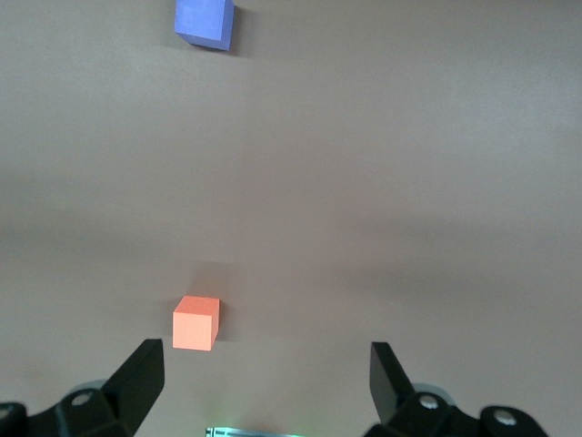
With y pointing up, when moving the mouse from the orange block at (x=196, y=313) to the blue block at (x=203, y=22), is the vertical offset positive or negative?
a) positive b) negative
a

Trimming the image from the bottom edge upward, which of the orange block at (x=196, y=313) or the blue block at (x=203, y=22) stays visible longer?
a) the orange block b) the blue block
b

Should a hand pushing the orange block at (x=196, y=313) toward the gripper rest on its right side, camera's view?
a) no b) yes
a

